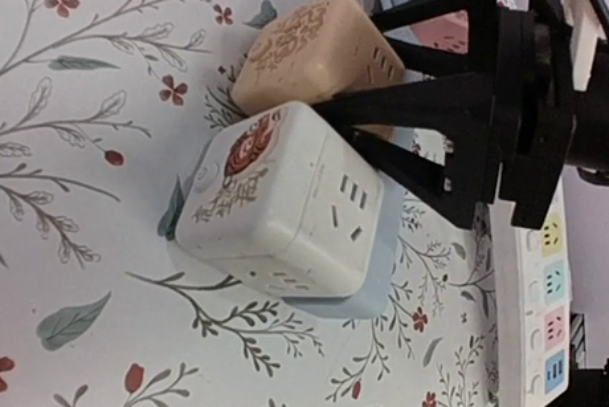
Flicking between left and right images of a stereo camera here, which would appear to jump more: the pink plug located at (446, 32) or the beige cube located at (322, 52)? the beige cube
Poking the pink plug located at (446, 32) so it drifts away from the beige cube located at (322, 52): left or right side, as the camera sees it? left
Towing the beige cube located at (322, 52) and the pink plug located at (446, 32) away from the lens together, is the beige cube located at (322, 52) the trailing one? yes
Which side of the beige cube located at (322, 52) is the inner side, facing the pink plug located at (446, 32), in the image, right or left? right
